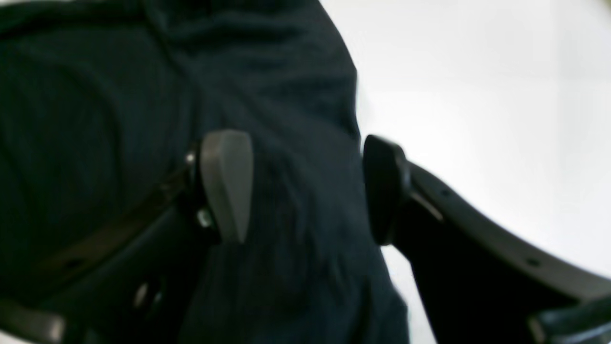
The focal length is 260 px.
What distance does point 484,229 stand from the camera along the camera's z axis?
61 mm

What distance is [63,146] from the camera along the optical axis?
0.181 meters

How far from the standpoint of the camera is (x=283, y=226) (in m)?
0.166

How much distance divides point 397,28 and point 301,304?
217 millimetres

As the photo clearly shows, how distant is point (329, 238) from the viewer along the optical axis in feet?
0.532

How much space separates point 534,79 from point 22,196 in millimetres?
380

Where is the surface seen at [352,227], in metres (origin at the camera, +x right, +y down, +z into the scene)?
(0.029, 0.035, 0.166)

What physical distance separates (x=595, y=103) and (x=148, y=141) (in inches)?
13.27

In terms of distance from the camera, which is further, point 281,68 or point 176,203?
point 281,68

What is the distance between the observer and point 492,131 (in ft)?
0.616

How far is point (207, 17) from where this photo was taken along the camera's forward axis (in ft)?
0.687

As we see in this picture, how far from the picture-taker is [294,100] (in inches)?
7.53

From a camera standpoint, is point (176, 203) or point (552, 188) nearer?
point (176, 203)

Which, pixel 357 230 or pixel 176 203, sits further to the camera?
pixel 357 230

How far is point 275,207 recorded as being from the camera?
170 millimetres

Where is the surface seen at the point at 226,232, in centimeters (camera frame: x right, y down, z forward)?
(-2.7, 2.0, 8.8)

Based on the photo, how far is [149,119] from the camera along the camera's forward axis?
18.7cm

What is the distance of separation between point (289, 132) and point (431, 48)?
13.5 cm

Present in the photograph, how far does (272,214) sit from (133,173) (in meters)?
0.097

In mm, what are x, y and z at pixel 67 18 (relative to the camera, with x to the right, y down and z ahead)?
(-194, -125, 209)

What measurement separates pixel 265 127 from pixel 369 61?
95mm
